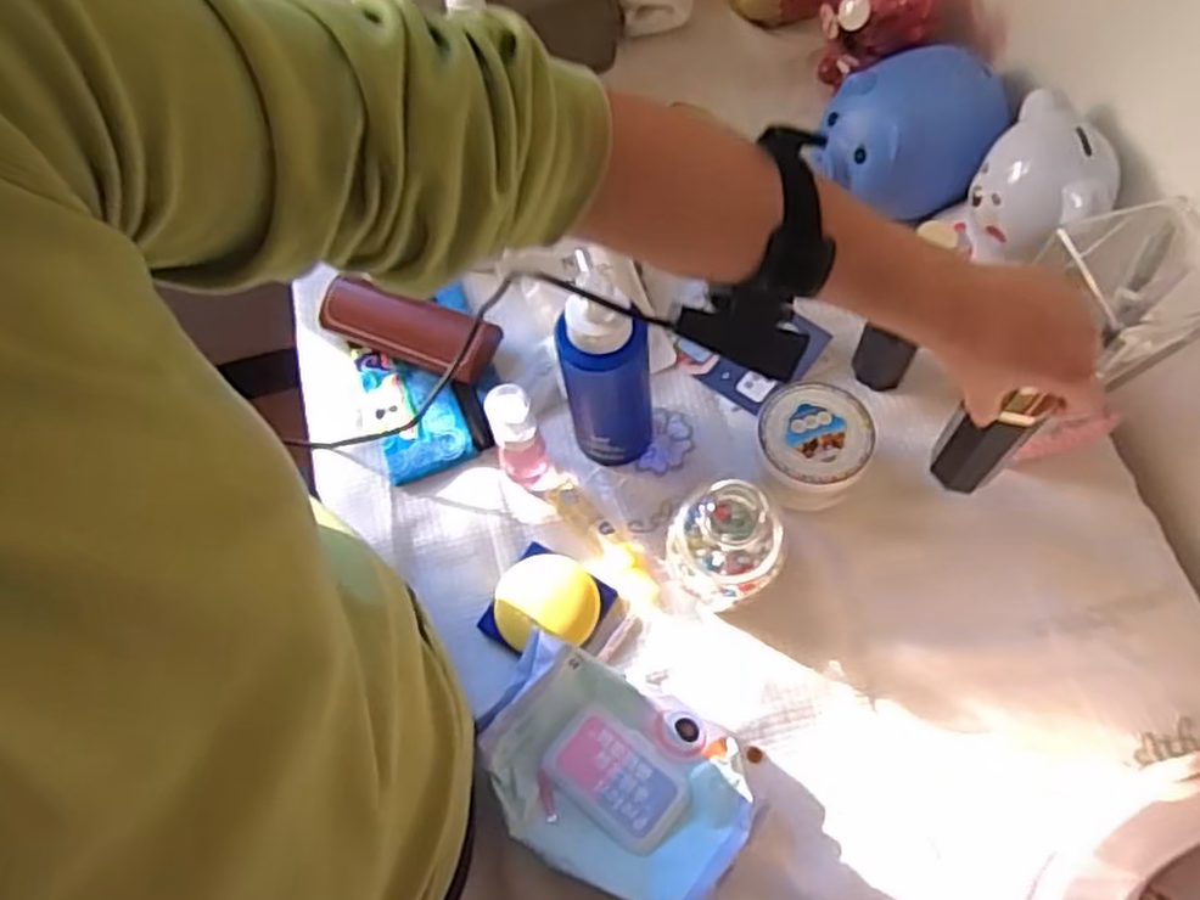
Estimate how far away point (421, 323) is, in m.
0.77
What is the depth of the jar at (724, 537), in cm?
65.1
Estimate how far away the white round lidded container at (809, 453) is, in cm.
70.5
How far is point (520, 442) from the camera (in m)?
0.69
